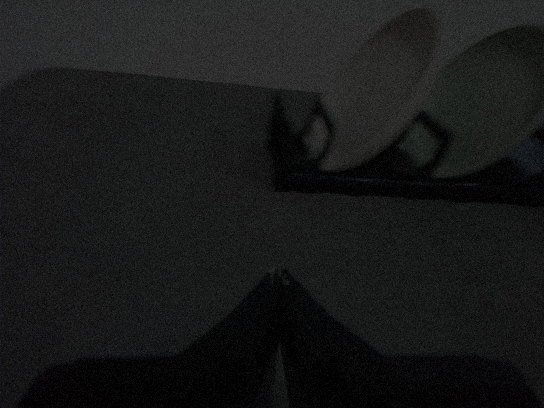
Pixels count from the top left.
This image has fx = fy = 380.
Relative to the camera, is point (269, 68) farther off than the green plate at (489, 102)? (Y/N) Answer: Y
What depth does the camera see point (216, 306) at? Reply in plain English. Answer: About 28 cm.
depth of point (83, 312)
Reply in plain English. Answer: It's roughly 26 cm from the lens.
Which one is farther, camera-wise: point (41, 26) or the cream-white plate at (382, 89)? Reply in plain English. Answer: That's point (41, 26).
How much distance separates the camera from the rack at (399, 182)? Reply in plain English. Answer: Somewhere near 45 cm.
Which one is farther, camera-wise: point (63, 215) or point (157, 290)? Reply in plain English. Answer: Point (63, 215), by depth.
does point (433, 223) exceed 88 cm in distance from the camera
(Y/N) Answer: N
